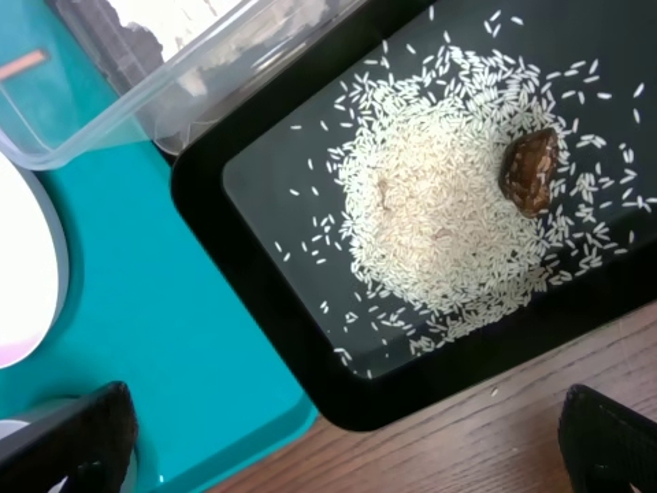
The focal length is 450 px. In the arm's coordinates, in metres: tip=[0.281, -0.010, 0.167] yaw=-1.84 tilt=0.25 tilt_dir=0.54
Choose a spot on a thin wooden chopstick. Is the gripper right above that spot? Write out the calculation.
Thin wooden chopstick: pixel (34, 56)
Going straight down, the gripper lands at: (398, 232)
Offset right in the picture: about -0.179 m
Offset up in the picture: about 0.091 m
Picture right, in the arm's axes = (cos(yaw), sin(yaw)) = (cos(-1.84), sin(-1.84)) = (-0.266, -0.964)
Picture up, in the arm's axes = (-sin(yaw), cos(yaw)) = (0.964, -0.266)
Move = offset right * picture right + offset up * picture up = -0.179 * (-0.266, -0.964) + 0.091 * (0.964, -0.266) = (0.135, 0.148) m
Goal = tip + move = (0.281, -0.010) + (0.135, 0.148) = (0.416, 0.138) m
Length of the move = sqrt(0.135^2 + 0.148^2) = 0.200 m
Lined up (within 0.02 m)? 0.200 >= 0.02, so no
